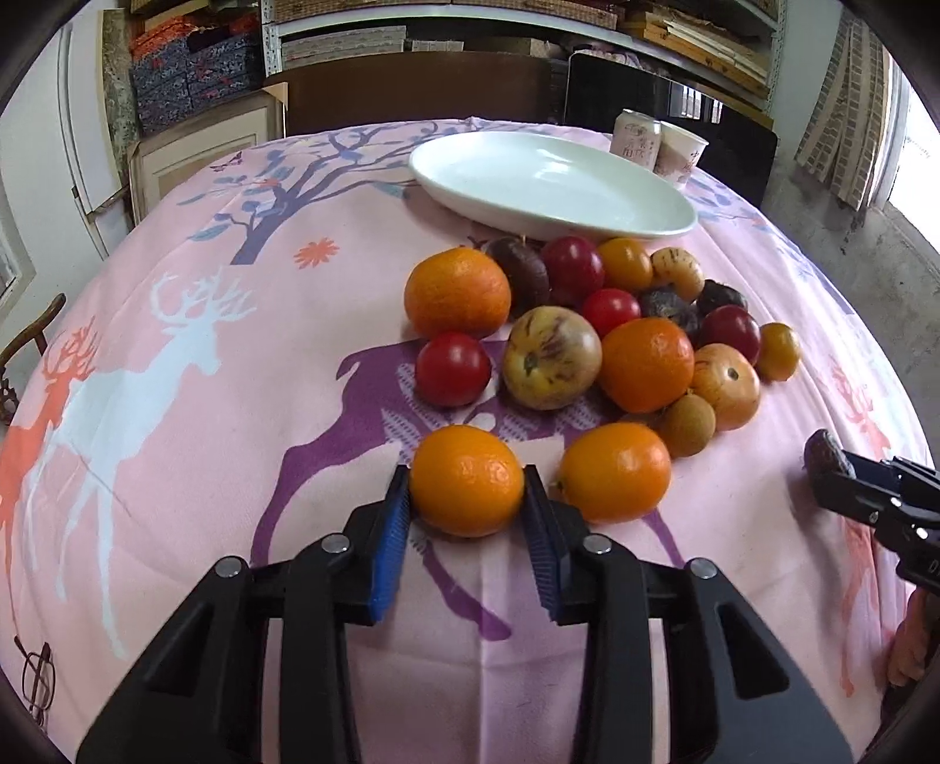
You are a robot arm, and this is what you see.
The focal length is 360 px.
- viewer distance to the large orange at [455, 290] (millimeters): 141
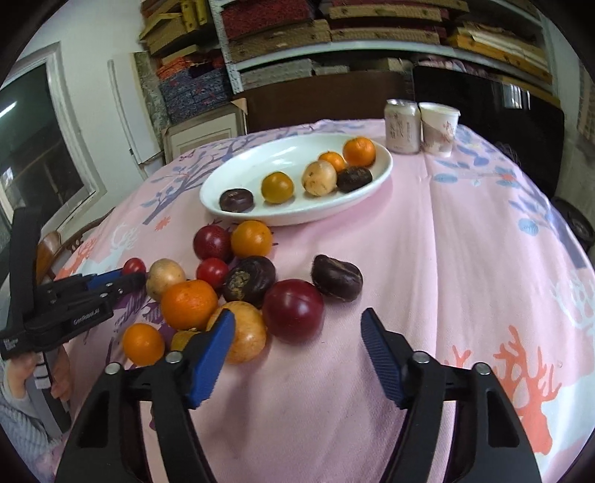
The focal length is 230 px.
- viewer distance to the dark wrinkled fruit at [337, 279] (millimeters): 151
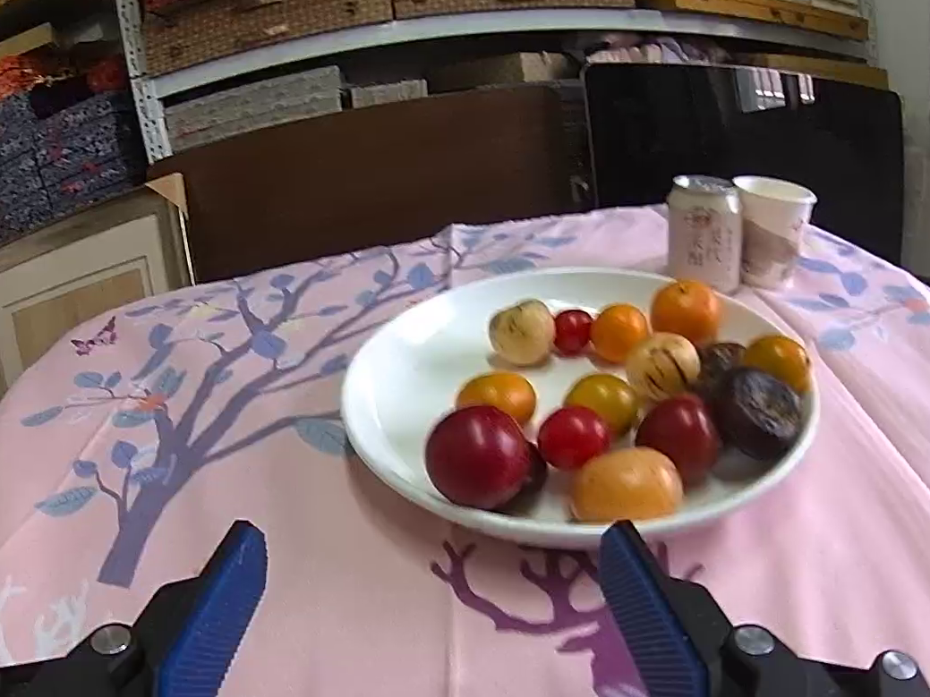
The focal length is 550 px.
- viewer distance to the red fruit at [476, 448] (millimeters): 196
